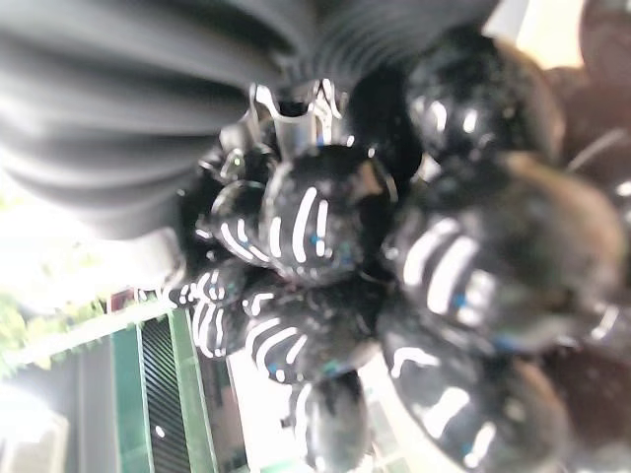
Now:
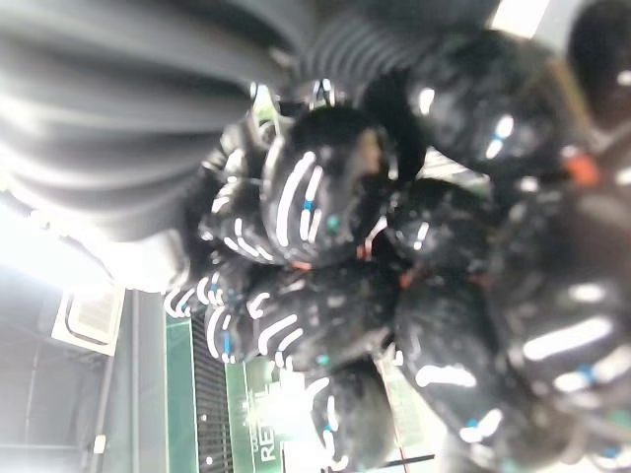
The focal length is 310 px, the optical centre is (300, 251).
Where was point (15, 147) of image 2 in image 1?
on the gripper
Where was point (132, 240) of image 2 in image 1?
on the gripper
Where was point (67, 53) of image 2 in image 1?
on the gripper
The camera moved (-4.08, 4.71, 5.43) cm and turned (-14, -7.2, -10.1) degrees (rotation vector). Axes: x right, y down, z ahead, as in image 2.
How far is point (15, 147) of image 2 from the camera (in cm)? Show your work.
Match in image 1: it moves with the camera, so can't triangulate
Depth by eye ~ 4.4 cm
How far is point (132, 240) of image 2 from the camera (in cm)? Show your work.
Match in image 1: it moves with the camera, so can't triangulate
Depth by eye ~ 6.6 cm
